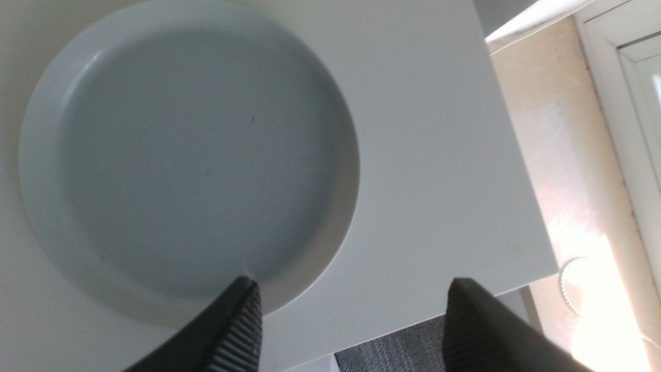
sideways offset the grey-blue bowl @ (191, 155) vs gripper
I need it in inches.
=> From here, 3.5 in left.
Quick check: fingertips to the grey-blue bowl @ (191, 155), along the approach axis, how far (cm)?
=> Roughly 16.3 cm ahead of the tips.
